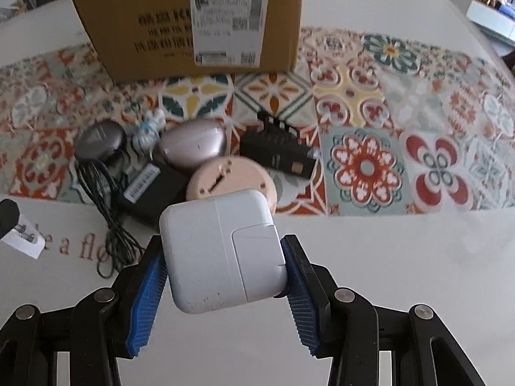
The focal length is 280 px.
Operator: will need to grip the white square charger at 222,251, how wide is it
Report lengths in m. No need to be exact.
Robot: 0.04 metres.
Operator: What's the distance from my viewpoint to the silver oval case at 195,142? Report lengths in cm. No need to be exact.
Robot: 25 centimetres.
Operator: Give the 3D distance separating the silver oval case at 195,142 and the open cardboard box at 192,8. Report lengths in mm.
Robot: 135 millimetres.
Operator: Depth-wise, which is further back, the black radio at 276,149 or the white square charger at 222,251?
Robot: The black radio.
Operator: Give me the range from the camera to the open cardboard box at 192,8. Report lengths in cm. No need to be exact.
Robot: 24 centimetres.
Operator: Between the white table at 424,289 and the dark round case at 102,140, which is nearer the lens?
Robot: The white table.
